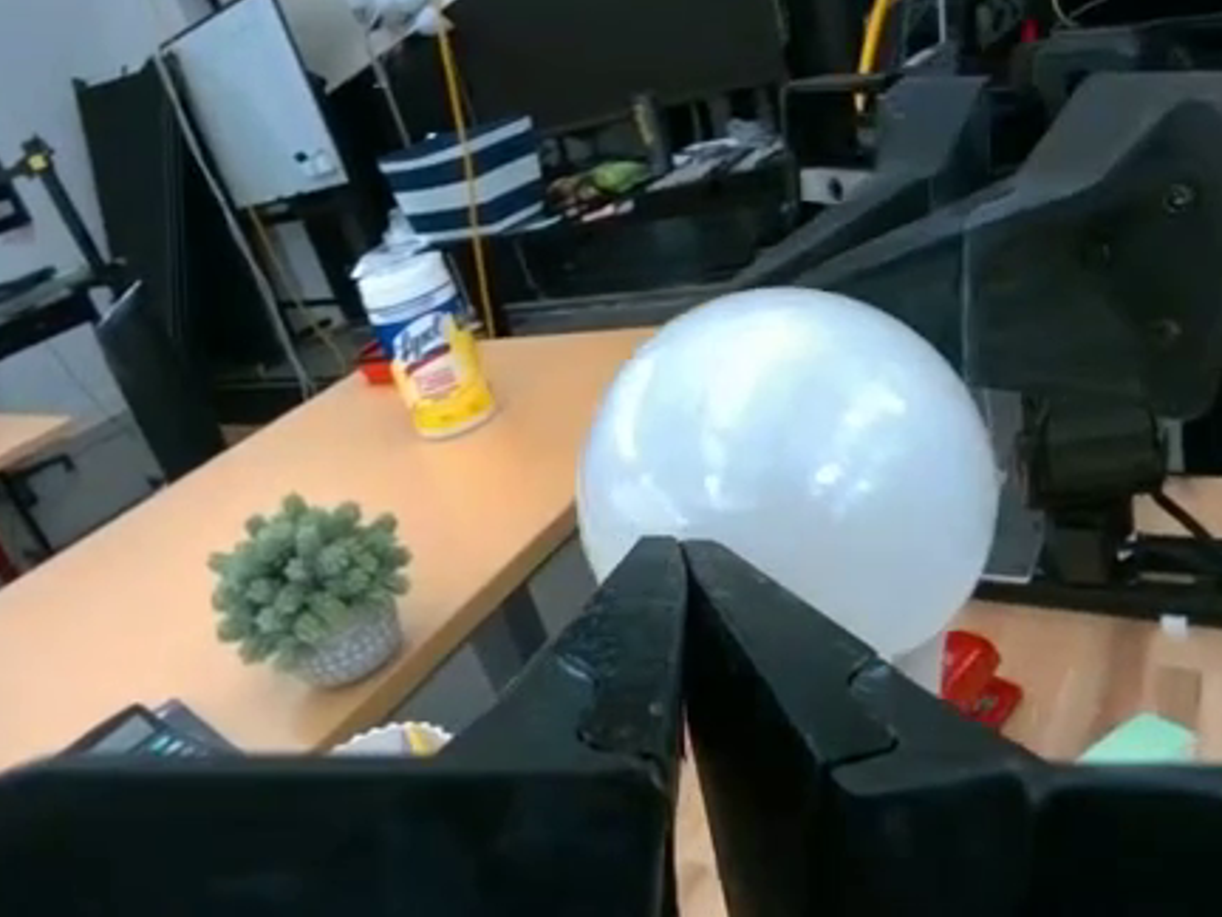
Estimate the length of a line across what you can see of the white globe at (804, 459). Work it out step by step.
True size ≈ 5.3 cm
Edges: (604, 403), (993, 513)
Size in pixels = √((993 − 604)² + (513 − 403)²) = 404 px
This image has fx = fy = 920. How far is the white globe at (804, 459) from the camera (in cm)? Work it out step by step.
Distance = focal length × true size / size in pixels = 920 × 5.3 / 404 = 12.1 cm
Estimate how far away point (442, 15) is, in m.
3.569
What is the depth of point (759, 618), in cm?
8.0
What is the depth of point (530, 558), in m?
0.842
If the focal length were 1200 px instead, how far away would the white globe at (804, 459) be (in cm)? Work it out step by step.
Distance = focal length × true size / size in pixels = 1200 × 5.3 / 404 = 15.7 cm
